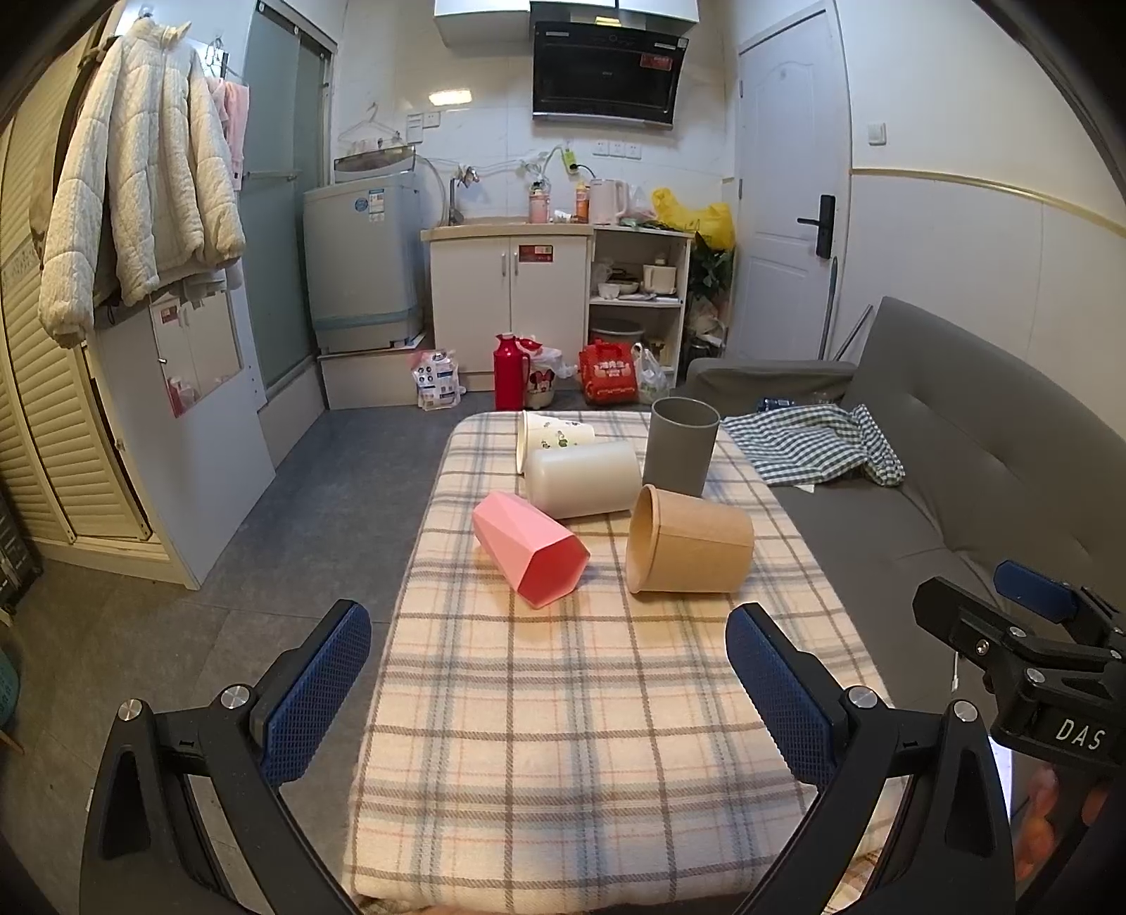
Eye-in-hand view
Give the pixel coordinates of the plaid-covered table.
(x=563, y=739)
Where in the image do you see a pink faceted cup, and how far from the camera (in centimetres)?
(x=529, y=548), 31.3 centimeters
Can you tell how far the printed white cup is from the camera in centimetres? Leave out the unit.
47.5
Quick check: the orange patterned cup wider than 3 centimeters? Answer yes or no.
not in the image
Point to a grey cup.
(x=681, y=445)
